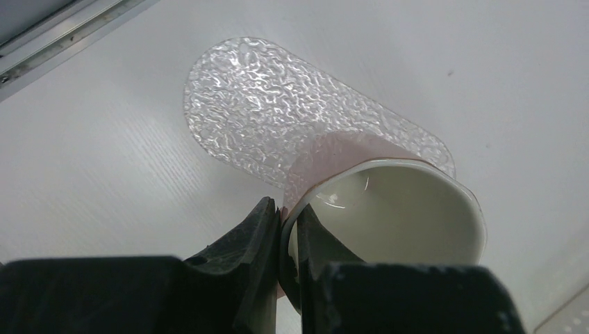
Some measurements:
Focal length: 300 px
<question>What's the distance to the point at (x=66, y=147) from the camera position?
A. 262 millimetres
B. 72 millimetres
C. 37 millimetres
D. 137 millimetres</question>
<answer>A</answer>
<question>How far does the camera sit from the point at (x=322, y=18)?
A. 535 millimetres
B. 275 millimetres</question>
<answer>B</answer>
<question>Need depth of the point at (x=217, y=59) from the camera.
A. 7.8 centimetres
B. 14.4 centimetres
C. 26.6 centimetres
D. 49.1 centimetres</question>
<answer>C</answer>
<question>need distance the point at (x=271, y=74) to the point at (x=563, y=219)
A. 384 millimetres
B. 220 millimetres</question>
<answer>A</answer>
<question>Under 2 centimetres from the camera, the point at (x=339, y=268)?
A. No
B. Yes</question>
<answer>A</answer>
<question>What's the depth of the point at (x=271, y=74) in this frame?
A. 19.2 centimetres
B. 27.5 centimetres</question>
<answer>B</answer>
